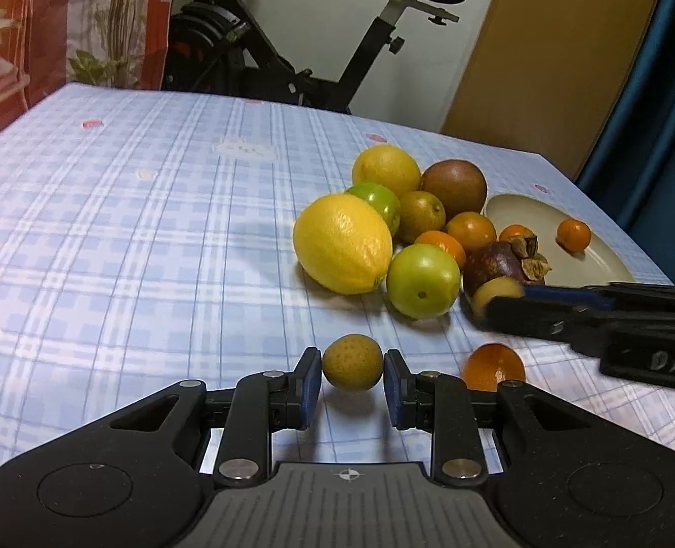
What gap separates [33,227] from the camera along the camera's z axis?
20.4cm

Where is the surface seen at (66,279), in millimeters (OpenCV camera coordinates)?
(-164, 5, 185)

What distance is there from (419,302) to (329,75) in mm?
1277

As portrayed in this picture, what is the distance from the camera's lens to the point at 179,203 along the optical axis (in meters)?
0.26

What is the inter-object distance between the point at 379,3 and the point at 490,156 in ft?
2.95

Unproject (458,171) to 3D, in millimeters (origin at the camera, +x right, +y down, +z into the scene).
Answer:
(99, -84, 291)

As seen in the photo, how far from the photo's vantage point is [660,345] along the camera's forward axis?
9.3 cm

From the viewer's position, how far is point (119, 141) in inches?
12.29

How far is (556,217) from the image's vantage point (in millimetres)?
379

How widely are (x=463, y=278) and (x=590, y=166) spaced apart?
645mm

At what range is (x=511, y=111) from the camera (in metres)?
0.64

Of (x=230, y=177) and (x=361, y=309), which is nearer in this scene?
(x=361, y=309)

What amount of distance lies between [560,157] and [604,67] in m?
0.23

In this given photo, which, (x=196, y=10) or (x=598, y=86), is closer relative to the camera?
(x=598, y=86)

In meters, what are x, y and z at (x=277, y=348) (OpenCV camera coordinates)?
(-0.032, 0.039, 0.194)

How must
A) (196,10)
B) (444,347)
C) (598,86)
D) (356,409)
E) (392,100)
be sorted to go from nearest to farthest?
(356,409) < (444,347) < (598,86) < (196,10) < (392,100)

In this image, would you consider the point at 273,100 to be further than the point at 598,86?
Yes

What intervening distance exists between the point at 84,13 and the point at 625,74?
1210 millimetres

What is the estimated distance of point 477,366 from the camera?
18.3 cm

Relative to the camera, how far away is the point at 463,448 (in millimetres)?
66

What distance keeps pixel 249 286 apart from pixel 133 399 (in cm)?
9.8

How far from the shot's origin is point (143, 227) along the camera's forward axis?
0.23 metres

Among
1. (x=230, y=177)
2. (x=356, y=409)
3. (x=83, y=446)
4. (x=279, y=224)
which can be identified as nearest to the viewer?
(x=83, y=446)
